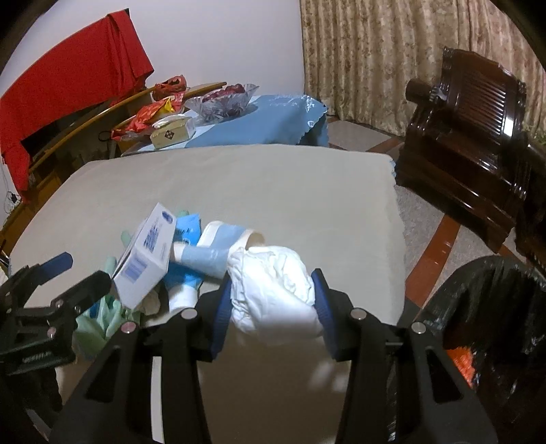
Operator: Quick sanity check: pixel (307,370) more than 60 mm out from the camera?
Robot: yes
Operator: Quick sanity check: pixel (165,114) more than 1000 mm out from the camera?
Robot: no
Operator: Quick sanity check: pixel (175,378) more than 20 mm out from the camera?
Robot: yes
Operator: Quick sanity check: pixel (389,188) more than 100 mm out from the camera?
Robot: yes
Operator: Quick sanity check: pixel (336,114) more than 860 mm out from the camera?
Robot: yes
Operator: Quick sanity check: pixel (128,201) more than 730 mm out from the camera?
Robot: no
